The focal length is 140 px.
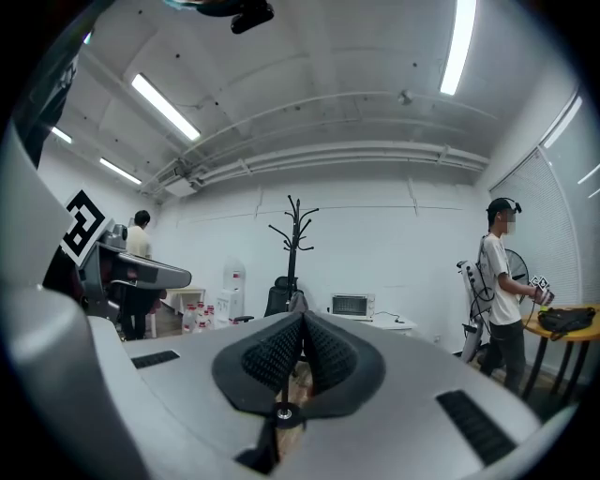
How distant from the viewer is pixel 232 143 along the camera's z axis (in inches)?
101.17

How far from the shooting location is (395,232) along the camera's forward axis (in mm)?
1753

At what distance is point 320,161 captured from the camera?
1929mm

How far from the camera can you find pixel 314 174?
93.10 inches

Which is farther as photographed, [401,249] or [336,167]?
[336,167]

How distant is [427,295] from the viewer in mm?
1423

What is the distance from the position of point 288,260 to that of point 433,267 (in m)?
2.035

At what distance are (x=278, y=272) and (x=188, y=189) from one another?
3115mm

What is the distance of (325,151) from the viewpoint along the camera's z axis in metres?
1.813

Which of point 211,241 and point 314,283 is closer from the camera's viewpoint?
point 314,283

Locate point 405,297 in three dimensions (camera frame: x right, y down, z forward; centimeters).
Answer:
(128.4, 69.4, 150.6)

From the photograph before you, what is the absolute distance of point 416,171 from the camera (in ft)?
6.189

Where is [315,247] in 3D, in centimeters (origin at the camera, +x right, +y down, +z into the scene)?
(16.4, 6.0, 199.9)

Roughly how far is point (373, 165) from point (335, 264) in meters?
1.832

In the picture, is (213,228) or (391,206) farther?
(213,228)

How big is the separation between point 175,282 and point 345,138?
3.102m

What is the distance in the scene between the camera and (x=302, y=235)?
2.100 m

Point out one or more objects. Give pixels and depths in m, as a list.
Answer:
- coat stand [293, 238]: 1.051 m
